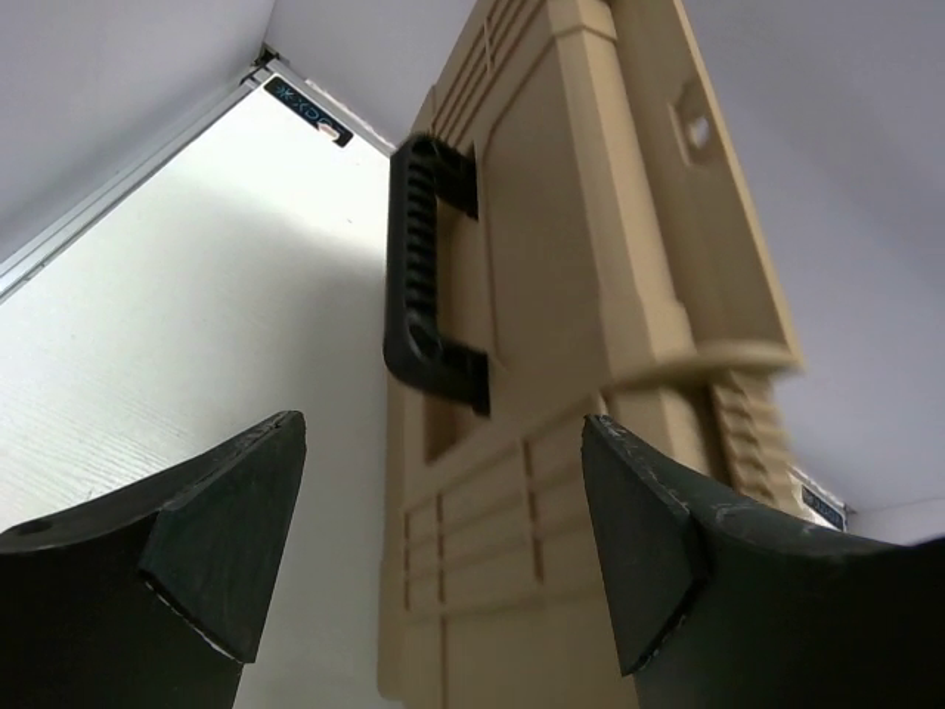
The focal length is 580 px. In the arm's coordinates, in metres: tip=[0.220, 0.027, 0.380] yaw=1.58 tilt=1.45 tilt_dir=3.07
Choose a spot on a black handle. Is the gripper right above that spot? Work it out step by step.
Black handle: at (431, 362)
Where the gripper would land: (174, 602)
Offset right in the picture ~ 0.040 m
Offset up in the picture ~ 0.069 m
Picture right, in the arm's axes = (cos(yaw), sin(yaw)) = (cos(1.58), sin(1.58)) = (-0.009, 1.000)
Picture up, in the arm's axes = (-sin(yaw), cos(yaw)) = (-1.000, -0.009)
Move = offset right * picture right + offset up * picture up = 0.040 * (-0.009, 1.000) + 0.069 * (-1.000, -0.009) = (-0.069, 0.039) m
Goal = tip + move = (0.220, 0.027) + (-0.069, 0.039) = (0.151, 0.066) m
Distance to move = sqrt((-0.069)**2 + 0.039**2) = 0.079 m
Lined up (within 0.02 m)? 0.079 >= 0.02, so no
